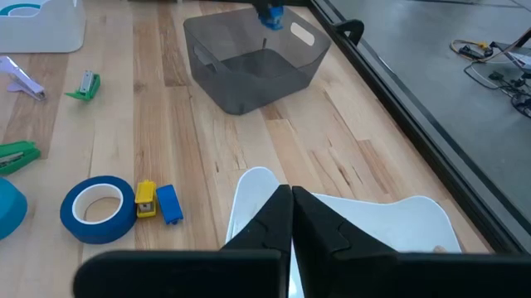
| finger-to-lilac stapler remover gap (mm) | 398 |
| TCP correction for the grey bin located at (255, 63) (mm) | left by 30; up by 32 |
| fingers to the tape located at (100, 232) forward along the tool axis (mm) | 102 |
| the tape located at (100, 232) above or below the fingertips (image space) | below |
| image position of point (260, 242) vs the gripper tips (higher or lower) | lower |
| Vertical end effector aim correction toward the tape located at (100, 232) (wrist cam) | down |
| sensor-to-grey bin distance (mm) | 482 |
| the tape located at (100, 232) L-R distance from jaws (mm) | left by 158 |
